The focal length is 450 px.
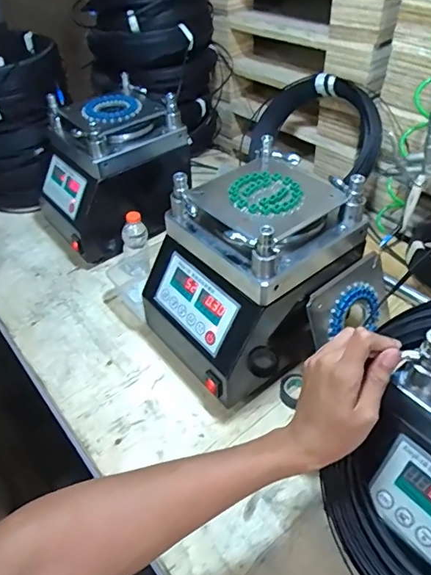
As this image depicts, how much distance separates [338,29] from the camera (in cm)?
97.4

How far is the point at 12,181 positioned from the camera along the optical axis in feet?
3.45

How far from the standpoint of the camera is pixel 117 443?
67.6 centimetres

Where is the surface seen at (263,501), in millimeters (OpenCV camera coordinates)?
(61, 274, 609)

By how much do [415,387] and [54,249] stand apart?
2.573 feet

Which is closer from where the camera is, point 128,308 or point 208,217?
point 208,217

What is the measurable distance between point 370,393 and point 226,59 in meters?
1.08

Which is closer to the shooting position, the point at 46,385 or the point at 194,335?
the point at 194,335

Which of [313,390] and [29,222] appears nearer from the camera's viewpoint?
[313,390]

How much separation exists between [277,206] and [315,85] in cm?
55.6

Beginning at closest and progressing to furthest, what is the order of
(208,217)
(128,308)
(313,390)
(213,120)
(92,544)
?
(92,544) < (313,390) < (208,217) < (128,308) < (213,120)

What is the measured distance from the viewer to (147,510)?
1.255 feet

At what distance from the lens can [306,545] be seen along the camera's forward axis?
0.57 metres

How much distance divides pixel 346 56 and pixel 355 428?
86.7cm

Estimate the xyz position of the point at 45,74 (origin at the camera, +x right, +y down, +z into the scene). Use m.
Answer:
(-0.376, -0.472, 0.961)

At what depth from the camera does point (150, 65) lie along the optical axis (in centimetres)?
107.9

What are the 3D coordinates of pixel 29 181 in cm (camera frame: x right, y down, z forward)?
(-44.5, -25.5, 105.0)

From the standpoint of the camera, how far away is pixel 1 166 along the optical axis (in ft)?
3.35

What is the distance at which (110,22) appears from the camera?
42.74 inches

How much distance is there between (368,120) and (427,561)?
78.9cm

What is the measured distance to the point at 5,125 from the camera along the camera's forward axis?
95.6 centimetres

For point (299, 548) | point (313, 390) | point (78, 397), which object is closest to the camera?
point (313, 390)

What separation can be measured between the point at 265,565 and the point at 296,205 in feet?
1.47
